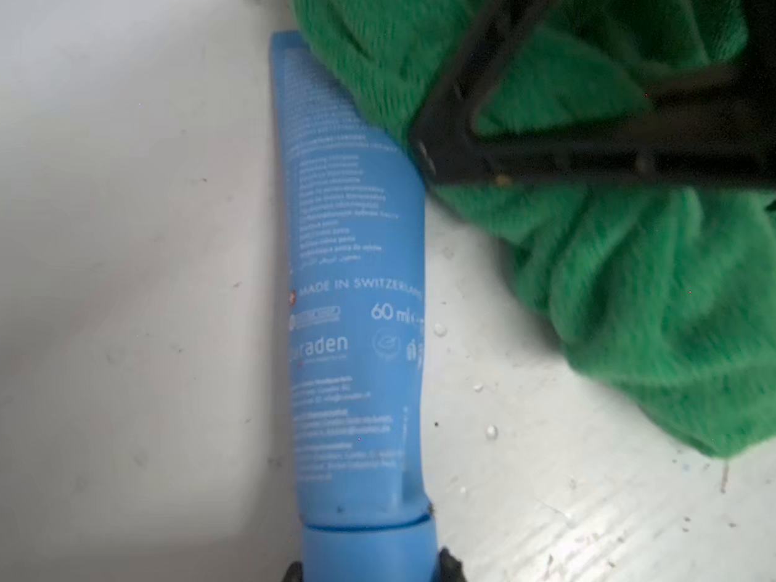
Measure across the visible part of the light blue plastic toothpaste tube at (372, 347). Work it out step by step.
True size ≈ 3.1 cm
Edge pixels: (289, 352), (425, 344)
Size in the image = √((425 - 289)² + (352 - 344)²) = 136 px
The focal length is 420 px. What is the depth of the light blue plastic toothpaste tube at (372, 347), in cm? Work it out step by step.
Distance from the camera = focal length × true size / size in the image = 420 × 3.1 / 136 = 9.6 cm
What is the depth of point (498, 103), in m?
0.088
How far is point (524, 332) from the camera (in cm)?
11.2
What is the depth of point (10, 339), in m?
0.100
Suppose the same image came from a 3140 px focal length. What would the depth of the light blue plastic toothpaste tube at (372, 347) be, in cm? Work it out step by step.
Distance from the camera = focal length × true size / size in the image = 3140 × 3.1 / 136 = 71.6 cm
